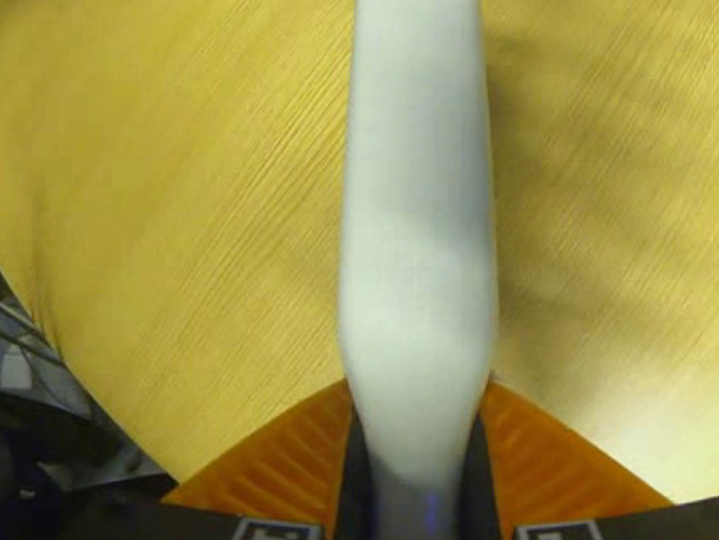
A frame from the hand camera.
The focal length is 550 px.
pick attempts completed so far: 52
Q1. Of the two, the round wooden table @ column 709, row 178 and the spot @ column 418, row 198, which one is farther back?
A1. round wooden table

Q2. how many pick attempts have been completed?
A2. 52 pick attempts

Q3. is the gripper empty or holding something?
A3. holding something

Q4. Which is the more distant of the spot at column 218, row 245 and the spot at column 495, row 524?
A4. spot at column 218, row 245

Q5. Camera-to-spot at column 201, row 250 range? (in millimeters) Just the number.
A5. 300

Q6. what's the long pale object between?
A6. the two gripper fingers

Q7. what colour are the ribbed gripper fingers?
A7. orange

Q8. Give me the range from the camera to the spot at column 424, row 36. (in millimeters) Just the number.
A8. 107

